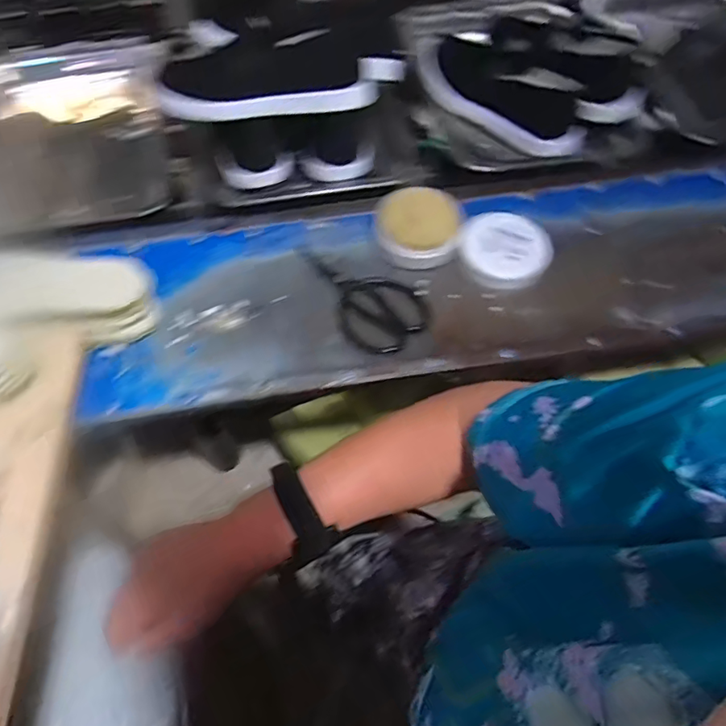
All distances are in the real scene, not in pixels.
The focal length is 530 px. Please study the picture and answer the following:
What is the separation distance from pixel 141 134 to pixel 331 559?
0.618 meters

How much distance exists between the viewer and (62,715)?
0.740m

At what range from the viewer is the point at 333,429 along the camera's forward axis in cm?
103.7

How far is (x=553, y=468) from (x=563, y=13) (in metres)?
0.831

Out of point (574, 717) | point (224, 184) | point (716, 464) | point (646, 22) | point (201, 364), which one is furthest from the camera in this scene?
point (646, 22)

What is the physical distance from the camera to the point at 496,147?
2.461 ft

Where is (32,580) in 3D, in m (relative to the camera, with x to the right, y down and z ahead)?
(-0.292, 0.192, 0.440)

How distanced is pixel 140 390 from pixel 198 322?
106 mm

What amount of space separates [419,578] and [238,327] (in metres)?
0.339

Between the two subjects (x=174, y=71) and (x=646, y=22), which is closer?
(x=174, y=71)

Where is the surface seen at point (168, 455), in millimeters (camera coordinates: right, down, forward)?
(-411, 195, 1077)

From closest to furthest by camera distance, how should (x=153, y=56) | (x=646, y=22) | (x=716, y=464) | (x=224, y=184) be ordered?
(x=716, y=464) → (x=224, y=184) → (x=153, y=56) → (x=646, y=22)

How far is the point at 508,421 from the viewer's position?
322 millimetres

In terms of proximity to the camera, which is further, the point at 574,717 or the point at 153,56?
the point at 153,56

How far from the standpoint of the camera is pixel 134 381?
0.568m

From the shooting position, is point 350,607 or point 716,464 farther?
point 350,607

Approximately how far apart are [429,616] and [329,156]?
53.2 centimetres

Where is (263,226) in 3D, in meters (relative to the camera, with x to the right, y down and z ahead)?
(-0.133, -0.179, 0.685)

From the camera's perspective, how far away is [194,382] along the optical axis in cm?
58.0

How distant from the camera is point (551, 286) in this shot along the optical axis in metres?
0.650

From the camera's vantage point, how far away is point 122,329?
577 mm

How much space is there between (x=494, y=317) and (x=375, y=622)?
37.2 centimetres

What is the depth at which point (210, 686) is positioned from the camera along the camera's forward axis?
0.855 metres
